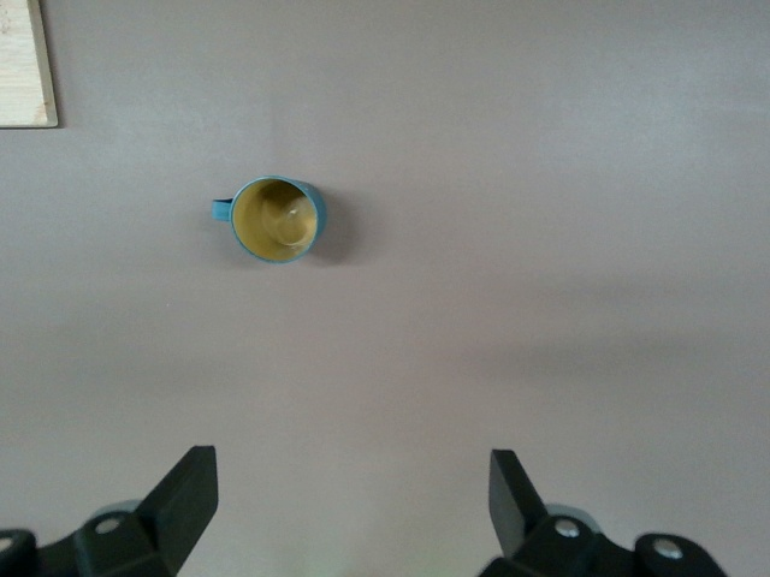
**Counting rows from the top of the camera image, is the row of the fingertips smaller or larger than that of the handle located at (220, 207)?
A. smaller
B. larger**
B. larger

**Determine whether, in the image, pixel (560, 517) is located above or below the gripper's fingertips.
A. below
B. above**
A. below

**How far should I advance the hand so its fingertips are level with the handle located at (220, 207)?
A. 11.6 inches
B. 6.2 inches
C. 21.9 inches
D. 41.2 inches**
A. 11.6 inches

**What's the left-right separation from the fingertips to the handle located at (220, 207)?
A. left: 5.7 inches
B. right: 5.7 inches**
A. left: 5.7 inches

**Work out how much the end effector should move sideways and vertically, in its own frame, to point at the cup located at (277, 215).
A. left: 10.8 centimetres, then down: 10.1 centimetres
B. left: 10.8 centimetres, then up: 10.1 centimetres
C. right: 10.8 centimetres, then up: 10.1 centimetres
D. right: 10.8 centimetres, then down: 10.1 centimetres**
B. left: 10.8 centimetres, then up: 10.1 centimetres

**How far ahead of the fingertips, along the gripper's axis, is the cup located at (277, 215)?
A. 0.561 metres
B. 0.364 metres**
B. 0.364 metres

